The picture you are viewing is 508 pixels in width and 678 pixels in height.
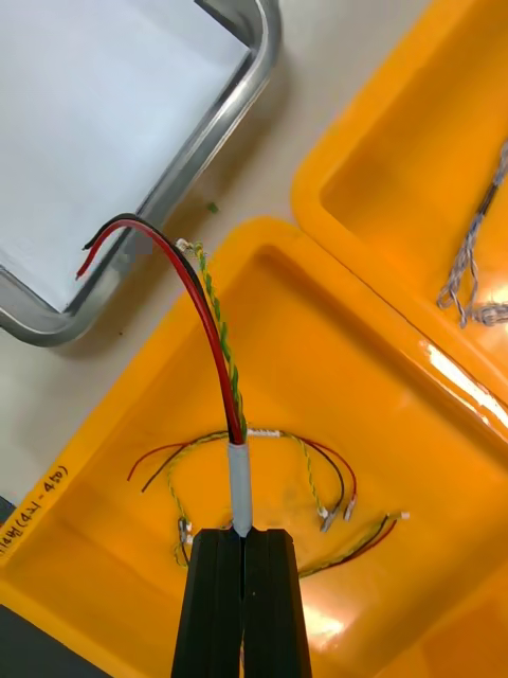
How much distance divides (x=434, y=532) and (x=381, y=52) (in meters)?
0.341

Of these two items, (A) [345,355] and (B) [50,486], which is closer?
(B) [50,486]

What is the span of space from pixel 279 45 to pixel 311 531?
330 mm

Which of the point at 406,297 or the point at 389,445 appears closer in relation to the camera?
the point at 406,297

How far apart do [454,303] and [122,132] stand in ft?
0.816

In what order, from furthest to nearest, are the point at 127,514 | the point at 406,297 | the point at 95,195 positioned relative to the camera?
the point at 127,514, the point at 95,195, the point at 406,297

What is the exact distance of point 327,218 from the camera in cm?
21.6

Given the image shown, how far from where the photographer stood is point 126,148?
0.891 feet

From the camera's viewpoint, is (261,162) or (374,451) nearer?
(261,162)

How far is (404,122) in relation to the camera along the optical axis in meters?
0.264

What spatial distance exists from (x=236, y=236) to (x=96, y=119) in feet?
0.450

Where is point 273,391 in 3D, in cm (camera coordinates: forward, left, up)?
(30.2, -2.1, -3.8)

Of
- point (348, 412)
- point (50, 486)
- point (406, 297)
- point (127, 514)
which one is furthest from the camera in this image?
point (127, 514)

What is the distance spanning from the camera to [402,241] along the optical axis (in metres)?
0.279

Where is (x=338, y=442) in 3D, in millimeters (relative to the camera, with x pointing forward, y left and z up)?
(308, -69, -76)

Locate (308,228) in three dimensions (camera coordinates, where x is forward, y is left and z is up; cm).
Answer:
(21.7, -3.3, 5.7)

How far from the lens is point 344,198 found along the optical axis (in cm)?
27.5

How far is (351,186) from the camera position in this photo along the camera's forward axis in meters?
0.273

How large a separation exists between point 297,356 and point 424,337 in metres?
0.093

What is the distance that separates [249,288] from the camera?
289 millimetres

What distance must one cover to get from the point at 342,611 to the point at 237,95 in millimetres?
387

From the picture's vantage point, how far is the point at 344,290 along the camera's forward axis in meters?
0.223

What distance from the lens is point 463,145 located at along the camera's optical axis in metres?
0.265
